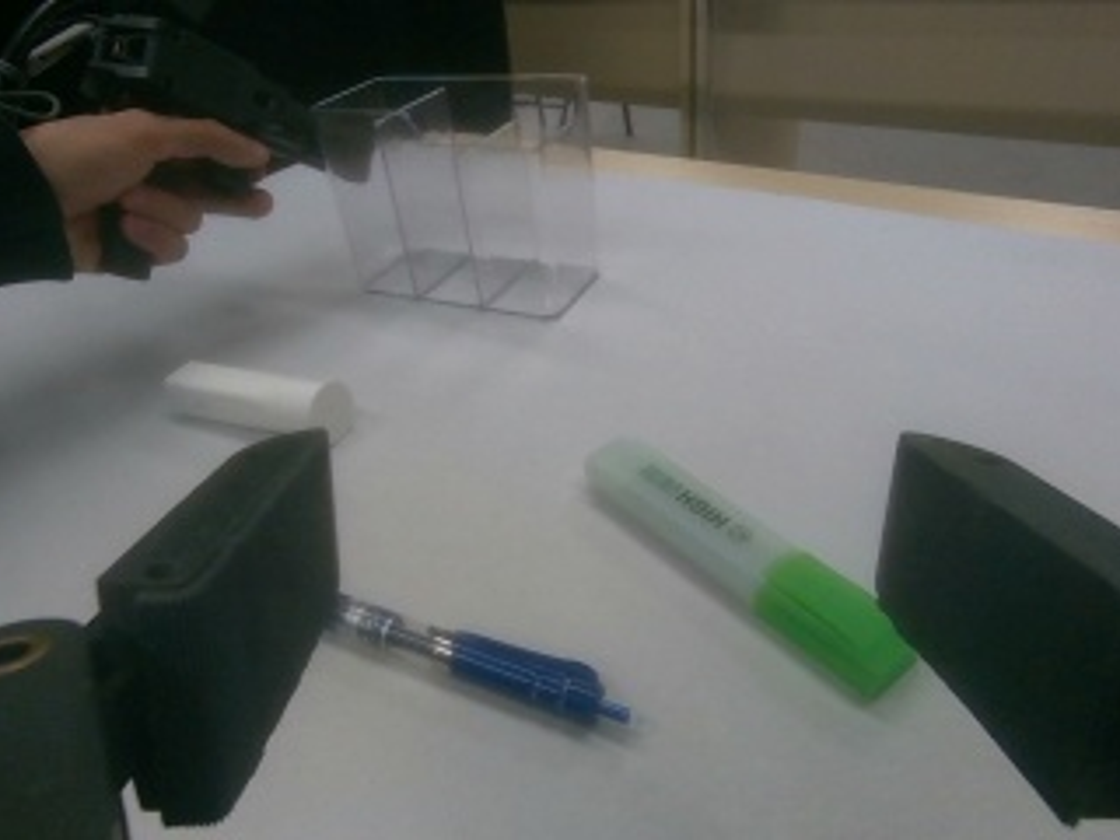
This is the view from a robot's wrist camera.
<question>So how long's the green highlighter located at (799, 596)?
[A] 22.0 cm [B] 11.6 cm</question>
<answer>B</answer>
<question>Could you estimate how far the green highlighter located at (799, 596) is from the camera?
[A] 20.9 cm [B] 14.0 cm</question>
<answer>A</answer>
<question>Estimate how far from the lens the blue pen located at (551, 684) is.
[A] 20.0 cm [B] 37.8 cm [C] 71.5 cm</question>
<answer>A</answer>
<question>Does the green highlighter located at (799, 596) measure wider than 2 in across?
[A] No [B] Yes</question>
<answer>A</answer>
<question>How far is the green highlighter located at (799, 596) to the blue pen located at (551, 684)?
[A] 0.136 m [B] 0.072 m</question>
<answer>B</answer>
